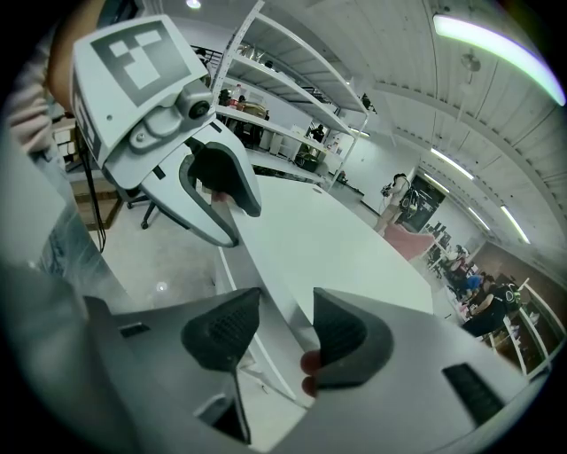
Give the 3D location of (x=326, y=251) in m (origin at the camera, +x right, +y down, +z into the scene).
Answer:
(0.100, 0.071, 0.312)

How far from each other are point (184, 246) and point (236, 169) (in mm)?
1166

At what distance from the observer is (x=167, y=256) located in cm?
81.2

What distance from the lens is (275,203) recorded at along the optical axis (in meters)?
0.409

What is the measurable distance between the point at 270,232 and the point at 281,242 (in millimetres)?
33

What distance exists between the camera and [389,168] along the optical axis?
13.897ft

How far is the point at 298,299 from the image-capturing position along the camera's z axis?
0.187 m

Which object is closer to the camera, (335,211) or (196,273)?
(335,211)

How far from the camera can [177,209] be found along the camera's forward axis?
82mm

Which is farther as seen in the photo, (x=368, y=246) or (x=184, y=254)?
(x=184, y=254)

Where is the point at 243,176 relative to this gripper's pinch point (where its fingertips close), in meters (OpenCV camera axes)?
(-0.037, -0.100, 0.024)

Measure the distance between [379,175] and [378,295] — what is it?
6.010 m

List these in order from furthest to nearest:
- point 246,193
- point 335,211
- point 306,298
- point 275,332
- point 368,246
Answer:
point 335,211, point 368,246, point 306,298, point 246,193, point 275,332

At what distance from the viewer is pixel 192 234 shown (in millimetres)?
1073

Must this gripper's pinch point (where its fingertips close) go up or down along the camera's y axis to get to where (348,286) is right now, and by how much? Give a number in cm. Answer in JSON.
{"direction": "down", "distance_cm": 8.1}

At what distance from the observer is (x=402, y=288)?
0.297 m

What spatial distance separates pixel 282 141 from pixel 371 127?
12.010 feet

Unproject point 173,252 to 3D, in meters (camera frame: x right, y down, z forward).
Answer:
(-0.893, 0.240, 0.861)

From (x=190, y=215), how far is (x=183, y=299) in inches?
37.75

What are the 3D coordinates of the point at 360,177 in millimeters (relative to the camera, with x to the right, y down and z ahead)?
(3268, -1938, 5211)

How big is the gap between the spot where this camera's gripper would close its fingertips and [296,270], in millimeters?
134

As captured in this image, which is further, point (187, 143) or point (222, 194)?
point (222, 194)

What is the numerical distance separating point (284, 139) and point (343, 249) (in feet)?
16.866

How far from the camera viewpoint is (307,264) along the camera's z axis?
0.837ft

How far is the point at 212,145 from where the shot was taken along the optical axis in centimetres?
10.4

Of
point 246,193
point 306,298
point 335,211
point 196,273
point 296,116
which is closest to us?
point 246,193

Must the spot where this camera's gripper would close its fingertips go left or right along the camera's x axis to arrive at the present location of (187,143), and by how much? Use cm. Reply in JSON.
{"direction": "left", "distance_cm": 7.9}
